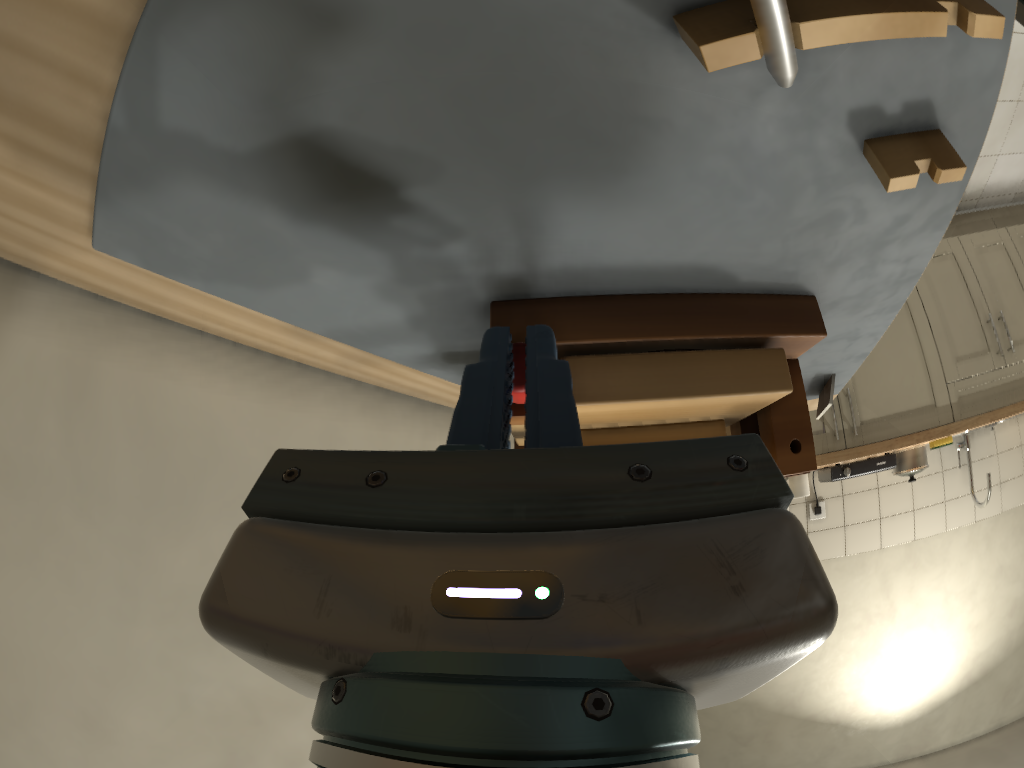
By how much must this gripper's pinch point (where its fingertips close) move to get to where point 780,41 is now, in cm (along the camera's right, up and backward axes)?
(5.4, 5.8, 11.5)

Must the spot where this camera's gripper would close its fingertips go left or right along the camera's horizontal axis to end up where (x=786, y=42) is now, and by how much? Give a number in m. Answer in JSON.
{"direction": "right", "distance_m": 0.056}

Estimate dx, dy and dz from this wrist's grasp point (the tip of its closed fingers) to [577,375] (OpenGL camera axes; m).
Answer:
(0.029, -0.011, -0.029)

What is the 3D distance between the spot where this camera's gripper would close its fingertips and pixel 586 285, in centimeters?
5.9

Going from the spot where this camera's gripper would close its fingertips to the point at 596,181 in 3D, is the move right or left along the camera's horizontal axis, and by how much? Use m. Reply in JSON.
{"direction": "right", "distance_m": 0.027}

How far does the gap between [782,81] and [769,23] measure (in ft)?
0.057

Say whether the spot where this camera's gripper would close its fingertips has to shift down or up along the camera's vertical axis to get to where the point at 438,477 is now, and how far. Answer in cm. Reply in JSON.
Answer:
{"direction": "down", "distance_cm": 3.3}

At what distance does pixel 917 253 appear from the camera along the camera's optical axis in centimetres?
13.2

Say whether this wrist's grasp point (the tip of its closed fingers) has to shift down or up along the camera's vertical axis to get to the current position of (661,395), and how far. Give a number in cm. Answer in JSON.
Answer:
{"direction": "down", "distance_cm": 2.1}

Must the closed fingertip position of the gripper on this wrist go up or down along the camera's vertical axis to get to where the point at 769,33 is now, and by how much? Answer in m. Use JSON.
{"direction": "up", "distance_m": 0.059}

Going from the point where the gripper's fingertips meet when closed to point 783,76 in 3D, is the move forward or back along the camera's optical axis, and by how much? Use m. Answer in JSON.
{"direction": "back", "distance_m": 0.106}

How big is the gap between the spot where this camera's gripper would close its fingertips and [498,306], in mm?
51

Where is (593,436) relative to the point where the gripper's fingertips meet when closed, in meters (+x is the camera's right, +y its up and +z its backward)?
(0.047, -0.047, -0.076)

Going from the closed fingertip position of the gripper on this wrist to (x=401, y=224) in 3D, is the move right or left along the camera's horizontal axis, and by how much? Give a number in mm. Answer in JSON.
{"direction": "left", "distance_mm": 47}

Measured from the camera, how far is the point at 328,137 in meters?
0.100

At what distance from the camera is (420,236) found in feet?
0.506

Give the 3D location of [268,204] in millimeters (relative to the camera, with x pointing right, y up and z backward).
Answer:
(-94, 70, -123)

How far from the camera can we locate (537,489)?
6.9 centimetres
